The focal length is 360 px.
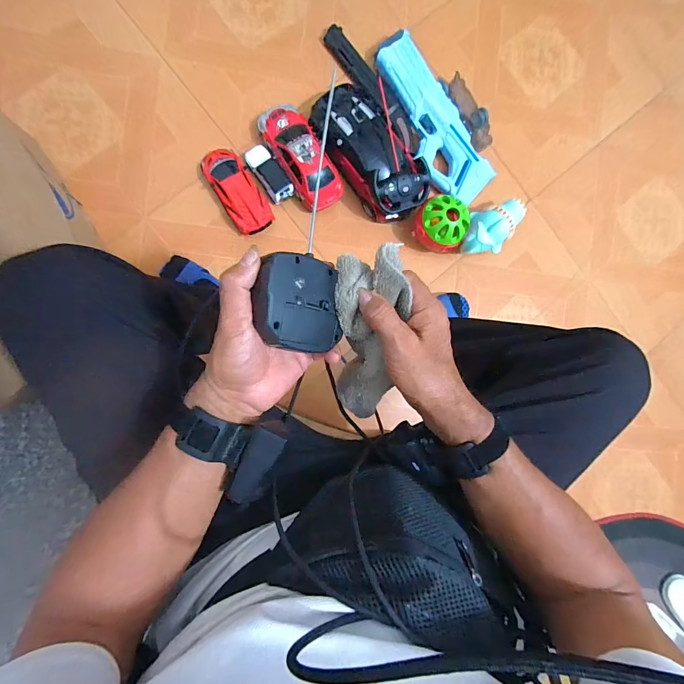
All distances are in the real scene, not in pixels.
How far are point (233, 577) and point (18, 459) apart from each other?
2.244 ft

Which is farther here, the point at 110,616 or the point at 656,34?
the point at 656,34

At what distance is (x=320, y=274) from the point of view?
31.4cm

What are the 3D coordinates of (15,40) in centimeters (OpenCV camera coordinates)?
(-66.5, -61.4, 72.7)

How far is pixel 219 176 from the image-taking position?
751 mm

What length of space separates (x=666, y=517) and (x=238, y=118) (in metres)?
1.477

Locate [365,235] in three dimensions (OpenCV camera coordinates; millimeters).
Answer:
(55, -245, 822)

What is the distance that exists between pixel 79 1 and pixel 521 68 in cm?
98.9

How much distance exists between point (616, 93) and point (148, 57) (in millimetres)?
1118

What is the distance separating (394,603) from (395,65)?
0.961 meters

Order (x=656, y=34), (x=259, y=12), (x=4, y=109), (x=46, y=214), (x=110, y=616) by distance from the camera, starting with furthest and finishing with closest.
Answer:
(x=656, y=34)
(x=259, y=12)
(x=4, y=109)
(x=46, y=214)
(x=110, y=616)

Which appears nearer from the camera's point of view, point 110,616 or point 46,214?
point 110,616

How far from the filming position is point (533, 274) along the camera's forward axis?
2.861ft

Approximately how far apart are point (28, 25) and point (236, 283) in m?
0.942

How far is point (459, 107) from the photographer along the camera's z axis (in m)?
0.809

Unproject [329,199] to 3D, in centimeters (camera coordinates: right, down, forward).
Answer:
(-2.7, -30.4, 76.4)

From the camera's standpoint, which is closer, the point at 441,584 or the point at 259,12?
the point at 441,584

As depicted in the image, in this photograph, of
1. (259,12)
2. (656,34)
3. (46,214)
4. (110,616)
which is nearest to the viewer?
(110,616)

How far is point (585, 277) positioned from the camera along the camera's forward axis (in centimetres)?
88.7

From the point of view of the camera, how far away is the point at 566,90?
88.1 centimetres

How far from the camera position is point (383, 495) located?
0.326 m

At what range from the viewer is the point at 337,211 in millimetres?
794

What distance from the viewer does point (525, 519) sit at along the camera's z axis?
11.85 inches
